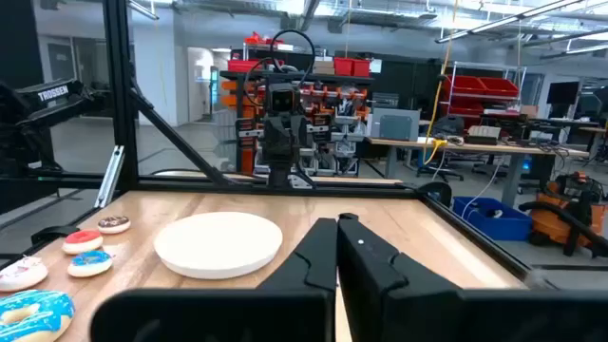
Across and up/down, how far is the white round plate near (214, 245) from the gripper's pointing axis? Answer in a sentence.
In the gripper's frame, pointing the fingers straight at the white round plate near (214, 245) calls for a shift of 151 mm left and 217 mm down.
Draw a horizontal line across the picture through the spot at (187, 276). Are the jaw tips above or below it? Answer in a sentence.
The jaw tips appear above the spot at (187, 276) in the picture.
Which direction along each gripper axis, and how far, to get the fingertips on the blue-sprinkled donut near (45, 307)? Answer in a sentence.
The fingertips will meet the blue-sprinkled donut near (45, 307) after a gripper-frame move of 268 mm left, 175 mm down and 139 mm forward.
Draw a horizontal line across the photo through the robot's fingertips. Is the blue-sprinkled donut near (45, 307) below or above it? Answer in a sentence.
The blue-sprinkled donut near (45, 307) appears below the robot's fingertips in the photo.
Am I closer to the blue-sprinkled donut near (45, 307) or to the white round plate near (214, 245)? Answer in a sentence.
For the blue-sprinkled donut near (45, 307) versus the white round plate, the item nearer the tool tip is the blue-sprinkled donut.
